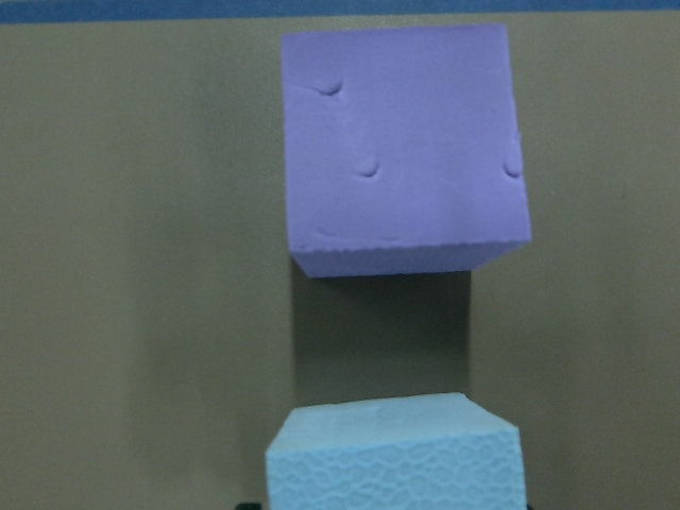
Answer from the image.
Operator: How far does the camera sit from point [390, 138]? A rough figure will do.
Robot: 13cm
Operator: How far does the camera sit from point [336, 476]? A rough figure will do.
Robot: 11cm
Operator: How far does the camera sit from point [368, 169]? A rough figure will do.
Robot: 13cm
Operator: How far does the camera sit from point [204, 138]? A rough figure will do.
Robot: 19cm
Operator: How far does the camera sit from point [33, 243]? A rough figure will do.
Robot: 19cm
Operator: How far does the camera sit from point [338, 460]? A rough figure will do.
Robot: 11cm
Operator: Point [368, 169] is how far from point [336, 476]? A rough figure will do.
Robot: 7cm
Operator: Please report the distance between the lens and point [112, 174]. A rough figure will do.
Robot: 19cm
